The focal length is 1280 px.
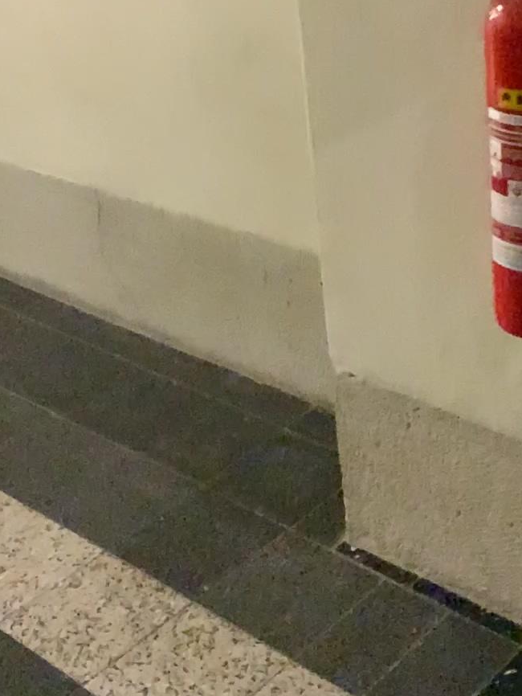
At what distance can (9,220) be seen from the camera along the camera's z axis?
2900 mm

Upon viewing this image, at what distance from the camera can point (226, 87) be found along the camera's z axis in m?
2.19

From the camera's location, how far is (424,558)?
74.9 inches

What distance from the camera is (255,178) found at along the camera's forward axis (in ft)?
7.34

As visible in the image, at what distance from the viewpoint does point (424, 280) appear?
1665 millimetres

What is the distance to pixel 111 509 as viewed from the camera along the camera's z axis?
2.16m

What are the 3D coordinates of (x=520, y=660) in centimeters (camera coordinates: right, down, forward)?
(35, 42, 175)

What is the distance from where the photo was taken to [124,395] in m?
2.48

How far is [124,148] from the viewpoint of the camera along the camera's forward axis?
2486 millimetres

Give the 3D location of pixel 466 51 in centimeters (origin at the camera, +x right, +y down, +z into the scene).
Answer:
(24, -34, 145)

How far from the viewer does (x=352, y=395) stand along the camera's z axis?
73.5 inches

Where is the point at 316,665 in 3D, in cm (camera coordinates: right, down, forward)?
(8, 43, 179)
